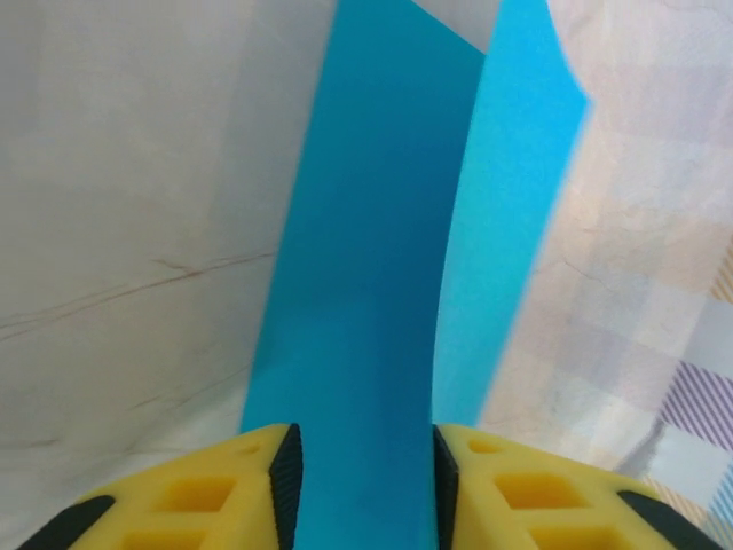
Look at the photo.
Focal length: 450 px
> how far apart the point at (220, 431) and the point at (227, 191)
In millimetres, please. Tell me briefly.
Close to 57 mm.
> Please report the distance between the lens and the point at (50, 392). In millimetres, please. Tell me briefly.
Looks like 79 mm.
> Give the depth of the point at (192, 471) relative to the camera. In millimetres, please. Tell me briefly.
The point at (192, 471) sits about 70 mm away.
> Guess how far the point at (227, 191) is from the lens. In millimetres, please. Tell me briefly.
About 89 mm.
